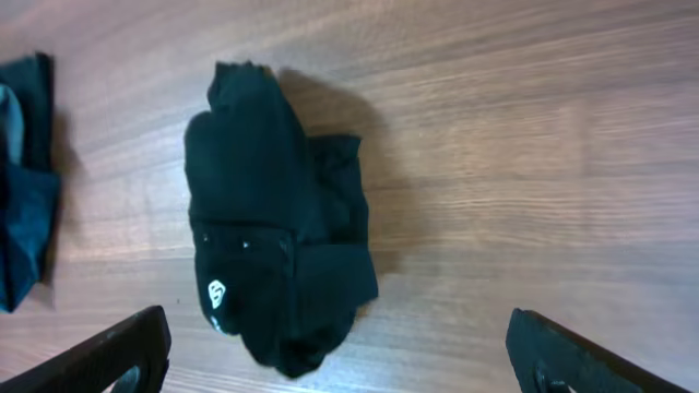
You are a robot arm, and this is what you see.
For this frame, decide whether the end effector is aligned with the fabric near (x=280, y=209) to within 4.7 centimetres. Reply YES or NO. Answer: NO.
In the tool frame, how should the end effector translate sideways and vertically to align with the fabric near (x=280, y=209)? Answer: 5.1 centimetres left, 5.1 centimetres down.
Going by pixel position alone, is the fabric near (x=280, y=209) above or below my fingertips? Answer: Above.
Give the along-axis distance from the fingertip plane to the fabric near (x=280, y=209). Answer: About 16.9 centimetres.
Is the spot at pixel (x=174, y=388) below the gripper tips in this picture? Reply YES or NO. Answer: YES.
